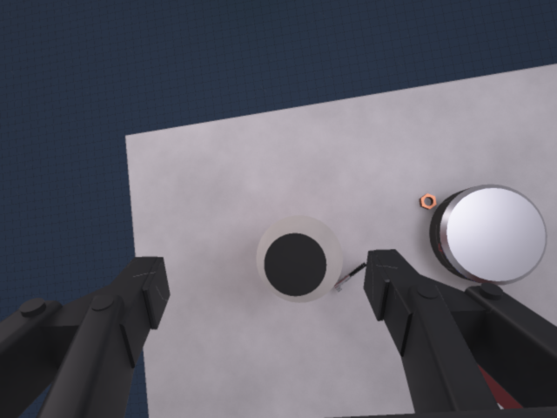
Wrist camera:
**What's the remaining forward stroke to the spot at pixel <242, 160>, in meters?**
0.246 m.

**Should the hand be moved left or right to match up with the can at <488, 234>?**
Right.

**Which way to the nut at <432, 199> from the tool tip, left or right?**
Right.

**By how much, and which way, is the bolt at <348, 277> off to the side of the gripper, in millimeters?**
76 mm to the right.

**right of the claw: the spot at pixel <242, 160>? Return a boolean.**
False

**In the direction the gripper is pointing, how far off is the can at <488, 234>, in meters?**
0.149 m.

